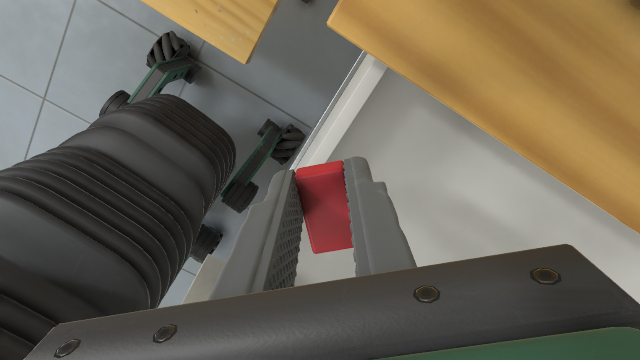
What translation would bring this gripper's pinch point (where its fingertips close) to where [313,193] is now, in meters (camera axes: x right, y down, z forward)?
(-0.005, 0.004, -0.009)

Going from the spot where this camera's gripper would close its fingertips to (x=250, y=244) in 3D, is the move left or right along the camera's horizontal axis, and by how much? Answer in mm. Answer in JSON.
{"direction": "left", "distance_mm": 24}

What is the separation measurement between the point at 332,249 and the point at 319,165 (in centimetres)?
4.4

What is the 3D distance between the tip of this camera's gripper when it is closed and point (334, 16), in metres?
0.094

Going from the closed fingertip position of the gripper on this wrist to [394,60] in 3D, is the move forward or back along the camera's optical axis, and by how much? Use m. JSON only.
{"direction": "forward", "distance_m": 0.023}

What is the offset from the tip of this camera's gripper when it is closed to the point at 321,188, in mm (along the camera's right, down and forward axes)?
(-1, 1, -10)

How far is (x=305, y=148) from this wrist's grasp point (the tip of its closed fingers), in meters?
0.173

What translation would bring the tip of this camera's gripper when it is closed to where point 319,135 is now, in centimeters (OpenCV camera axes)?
(-0.2, -4.3, 14.3)

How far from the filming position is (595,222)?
40.1 centimetres

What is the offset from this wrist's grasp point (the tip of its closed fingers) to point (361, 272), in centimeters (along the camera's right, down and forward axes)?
(0.9, 2.1, -9.2)

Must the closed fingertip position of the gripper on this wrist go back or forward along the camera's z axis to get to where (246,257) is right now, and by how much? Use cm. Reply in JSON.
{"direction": "back", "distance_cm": 7.5}

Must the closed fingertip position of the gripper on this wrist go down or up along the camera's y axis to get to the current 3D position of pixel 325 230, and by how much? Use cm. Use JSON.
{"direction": "down", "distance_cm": 2.3}

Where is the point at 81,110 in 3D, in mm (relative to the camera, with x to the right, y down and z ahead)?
(-744, -217, 1136)

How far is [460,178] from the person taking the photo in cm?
38.5

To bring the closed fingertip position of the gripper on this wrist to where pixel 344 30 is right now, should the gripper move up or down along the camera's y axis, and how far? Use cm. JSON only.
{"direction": "up", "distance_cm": 8.6}

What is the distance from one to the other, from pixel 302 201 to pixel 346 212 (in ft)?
0.074

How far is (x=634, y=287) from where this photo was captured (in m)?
0.432

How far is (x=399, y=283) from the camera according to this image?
7.0cm

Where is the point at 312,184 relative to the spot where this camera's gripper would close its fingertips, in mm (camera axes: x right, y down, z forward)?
(-5, -1, -11)

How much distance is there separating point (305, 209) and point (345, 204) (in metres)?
0.020
